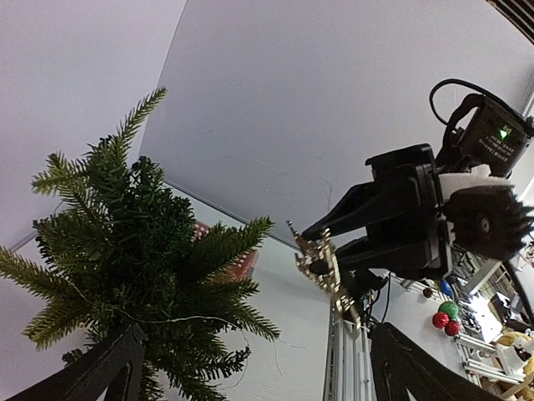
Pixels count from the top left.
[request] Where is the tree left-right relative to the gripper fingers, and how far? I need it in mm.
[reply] left by 101 millimetres
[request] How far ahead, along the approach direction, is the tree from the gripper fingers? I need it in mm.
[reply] around 90 millimetres
